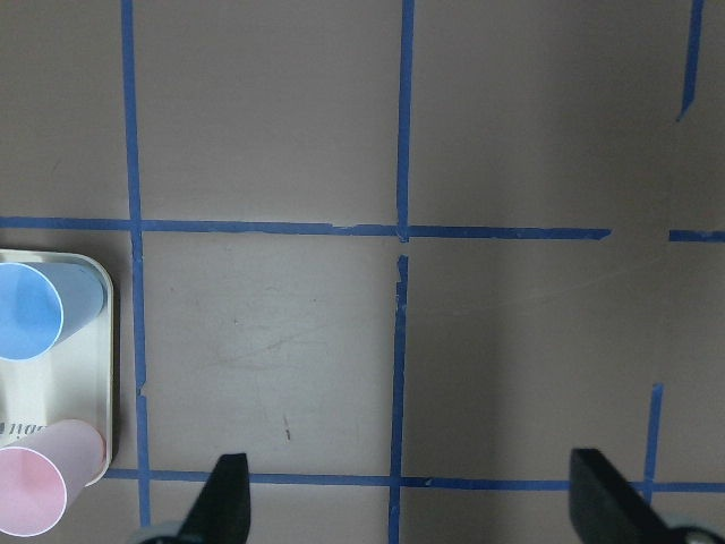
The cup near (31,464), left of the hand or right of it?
Left.

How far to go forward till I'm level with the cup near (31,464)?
284 mm.

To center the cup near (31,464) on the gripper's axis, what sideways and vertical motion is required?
310 mm left and 143 mm down.

